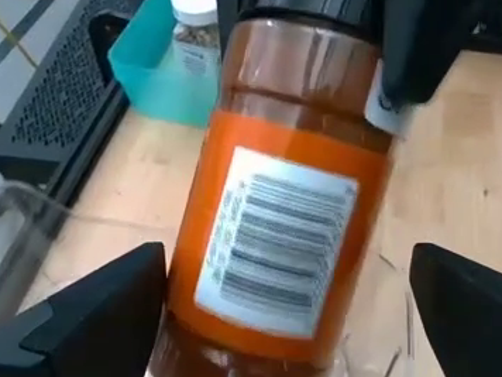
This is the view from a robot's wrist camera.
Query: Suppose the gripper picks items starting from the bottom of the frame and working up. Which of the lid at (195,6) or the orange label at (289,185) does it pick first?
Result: the orange label
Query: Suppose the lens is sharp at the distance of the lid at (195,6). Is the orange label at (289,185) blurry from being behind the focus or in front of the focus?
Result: in front of the focus
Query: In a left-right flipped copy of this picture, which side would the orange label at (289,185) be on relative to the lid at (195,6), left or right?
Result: left
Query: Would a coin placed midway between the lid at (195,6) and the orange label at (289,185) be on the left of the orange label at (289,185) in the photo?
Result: yes
